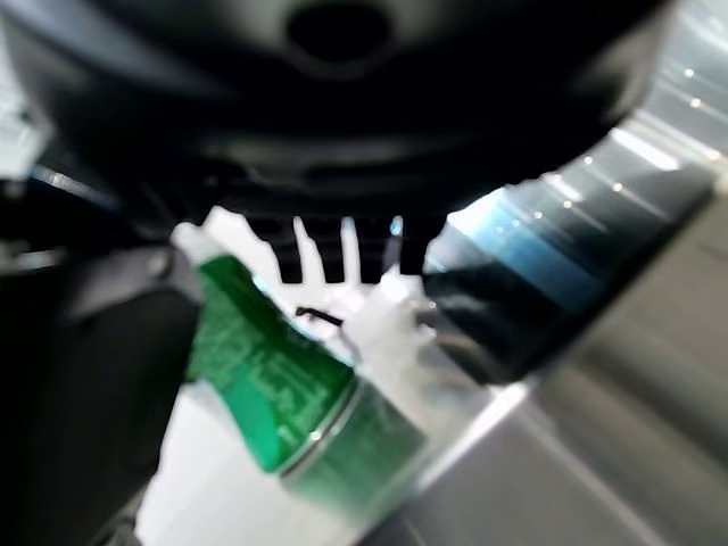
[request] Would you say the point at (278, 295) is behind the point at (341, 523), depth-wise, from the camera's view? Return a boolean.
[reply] true
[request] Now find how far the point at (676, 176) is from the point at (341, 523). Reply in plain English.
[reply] Close to 16.3 cm.
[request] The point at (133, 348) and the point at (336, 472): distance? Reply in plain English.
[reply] Roughly 8.9 cm in a straight line.
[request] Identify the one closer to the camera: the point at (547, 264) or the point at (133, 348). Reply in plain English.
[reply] The point at (133, 348).
